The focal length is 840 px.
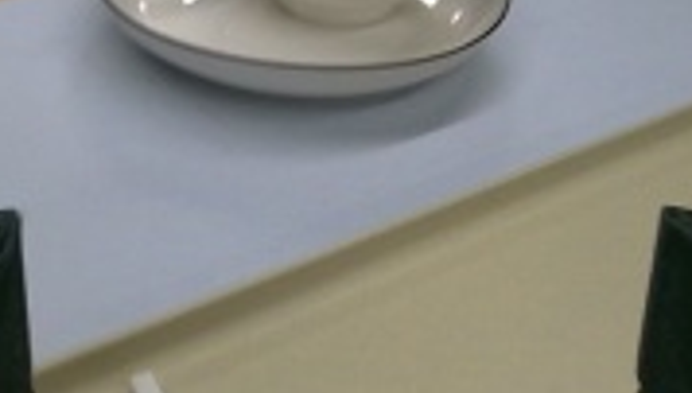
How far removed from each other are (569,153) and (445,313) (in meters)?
0.085

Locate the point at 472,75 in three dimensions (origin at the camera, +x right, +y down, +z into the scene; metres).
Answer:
(0.052, -0.051, 0.366)

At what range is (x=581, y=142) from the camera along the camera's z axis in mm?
336

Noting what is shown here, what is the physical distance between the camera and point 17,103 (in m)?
0.314

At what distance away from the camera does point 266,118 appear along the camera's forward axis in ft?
1.066

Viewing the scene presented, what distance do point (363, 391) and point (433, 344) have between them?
2.8cm

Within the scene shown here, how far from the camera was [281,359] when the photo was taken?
23.0cm

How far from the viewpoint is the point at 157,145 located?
0.302 m

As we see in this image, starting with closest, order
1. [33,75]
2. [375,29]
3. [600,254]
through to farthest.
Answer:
[600,254], [33,75], [375,29]

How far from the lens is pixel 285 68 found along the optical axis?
0.295 metres

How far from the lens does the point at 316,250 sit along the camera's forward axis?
0.249m

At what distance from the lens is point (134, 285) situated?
0.247 metres

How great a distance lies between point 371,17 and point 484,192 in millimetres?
118

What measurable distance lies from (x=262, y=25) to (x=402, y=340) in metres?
0.178

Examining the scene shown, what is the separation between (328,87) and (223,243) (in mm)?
76

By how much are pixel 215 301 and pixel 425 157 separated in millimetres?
117

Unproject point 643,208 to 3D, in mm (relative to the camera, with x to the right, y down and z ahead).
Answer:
(101, 4, 304)

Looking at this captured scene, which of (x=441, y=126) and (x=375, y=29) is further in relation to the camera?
(x=375, y=29)

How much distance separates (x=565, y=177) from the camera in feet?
0.995

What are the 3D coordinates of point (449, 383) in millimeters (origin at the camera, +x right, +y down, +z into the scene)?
(27, 50, 232)

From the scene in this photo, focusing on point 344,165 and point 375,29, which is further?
point 375,29

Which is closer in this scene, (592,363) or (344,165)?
(592,363)

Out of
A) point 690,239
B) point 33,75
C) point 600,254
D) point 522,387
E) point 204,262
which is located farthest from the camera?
point 33,75
